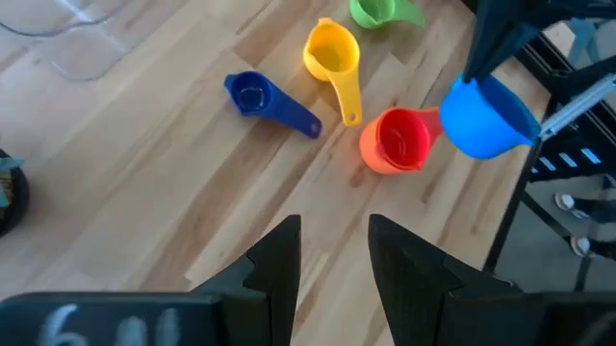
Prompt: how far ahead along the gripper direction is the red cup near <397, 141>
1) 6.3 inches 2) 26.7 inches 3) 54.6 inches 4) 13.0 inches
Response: 4

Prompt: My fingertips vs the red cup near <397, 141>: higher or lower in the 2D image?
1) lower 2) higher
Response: 1

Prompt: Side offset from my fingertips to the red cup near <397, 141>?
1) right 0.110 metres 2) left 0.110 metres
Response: 1

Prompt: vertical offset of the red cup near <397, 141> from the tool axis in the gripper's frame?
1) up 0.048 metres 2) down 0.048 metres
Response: 2

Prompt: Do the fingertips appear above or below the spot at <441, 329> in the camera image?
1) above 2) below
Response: 1

